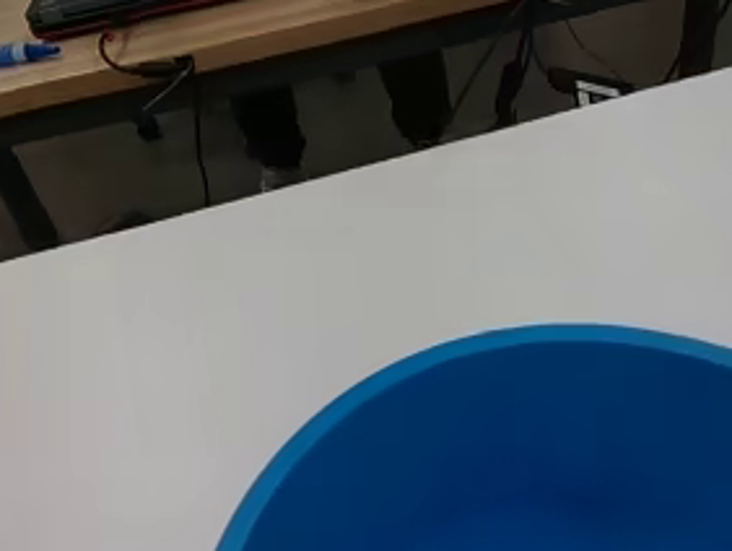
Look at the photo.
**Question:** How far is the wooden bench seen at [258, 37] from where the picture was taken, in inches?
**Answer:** 36.1 inches

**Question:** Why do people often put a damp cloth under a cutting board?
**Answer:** The damp cloth grips the counter and keeps the board from sliding while they chop.

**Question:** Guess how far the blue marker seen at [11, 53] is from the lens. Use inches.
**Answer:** 36.7 inches

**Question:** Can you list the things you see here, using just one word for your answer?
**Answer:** Tables

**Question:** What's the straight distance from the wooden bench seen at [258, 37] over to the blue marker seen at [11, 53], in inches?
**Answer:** 11.6 inches

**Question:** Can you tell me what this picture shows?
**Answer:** It shows a rounded object on a plain pale surface, with another table, some cables and what look like someone's legs in the background.

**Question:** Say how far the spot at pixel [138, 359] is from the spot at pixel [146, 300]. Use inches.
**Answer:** 1.7 inches

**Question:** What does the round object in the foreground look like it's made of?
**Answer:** It looks like it's made of smooth plastic.

